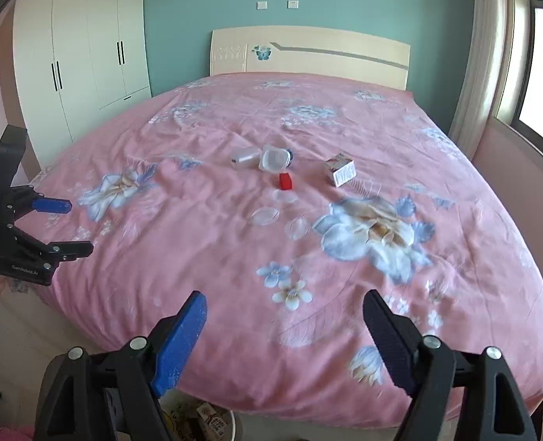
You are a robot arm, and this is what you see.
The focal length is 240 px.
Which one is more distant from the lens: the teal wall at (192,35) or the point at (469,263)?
The teal wall at (192,35)
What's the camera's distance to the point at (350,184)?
50.0 cm
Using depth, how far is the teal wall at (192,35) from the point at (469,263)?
273.5 cm
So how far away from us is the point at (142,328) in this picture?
28.5 cm
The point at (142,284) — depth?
31.6 cm
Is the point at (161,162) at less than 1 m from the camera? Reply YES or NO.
YES
